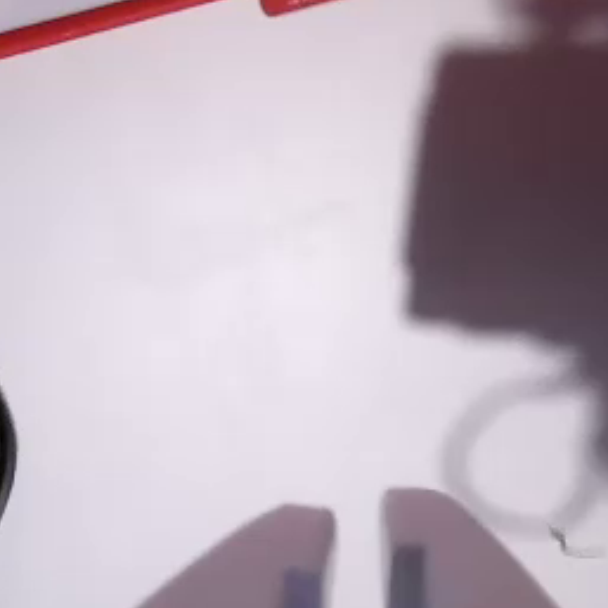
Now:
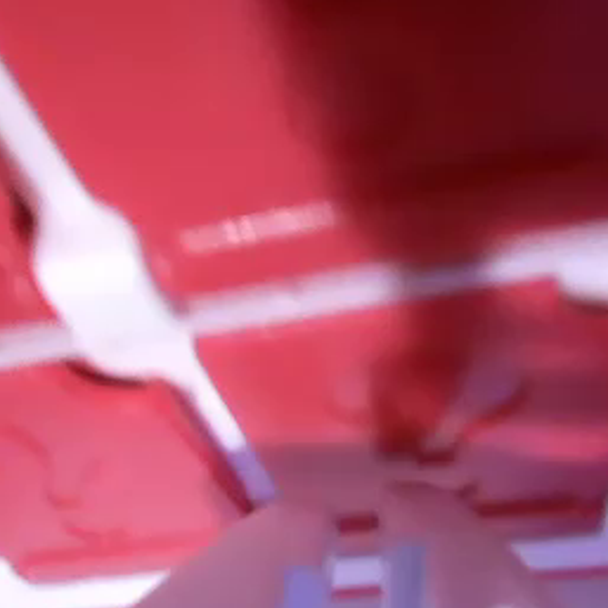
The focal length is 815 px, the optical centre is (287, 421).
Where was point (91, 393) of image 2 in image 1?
out of view
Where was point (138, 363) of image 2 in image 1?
out of view
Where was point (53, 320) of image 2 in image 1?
out of view
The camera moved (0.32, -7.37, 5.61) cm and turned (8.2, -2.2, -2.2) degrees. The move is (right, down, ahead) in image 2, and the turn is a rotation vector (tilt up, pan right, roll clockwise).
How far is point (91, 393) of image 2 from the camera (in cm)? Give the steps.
In image 1: out of view, so can't triangulate
Depth ≈ 5.6 cm
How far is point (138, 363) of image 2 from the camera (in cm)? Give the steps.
In image 1: out of view, so can't triangulate
Depth ≈ 5.5 cm
